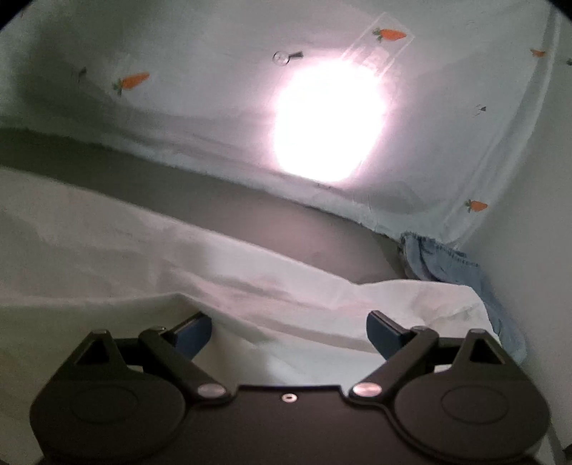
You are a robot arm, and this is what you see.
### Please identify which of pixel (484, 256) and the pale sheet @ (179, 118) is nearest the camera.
It's the pale sheet @ (179, 118).

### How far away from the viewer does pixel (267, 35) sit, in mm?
That's 347 millimetres.

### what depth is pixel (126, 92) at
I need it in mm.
Its depth is about 356 millimetres.

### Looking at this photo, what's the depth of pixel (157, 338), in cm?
I'd say 8.2 centimetres.

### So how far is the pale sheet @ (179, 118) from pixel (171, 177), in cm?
approx 11.2 centimetres

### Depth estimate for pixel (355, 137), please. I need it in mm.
Estimated at 480 millimetres.

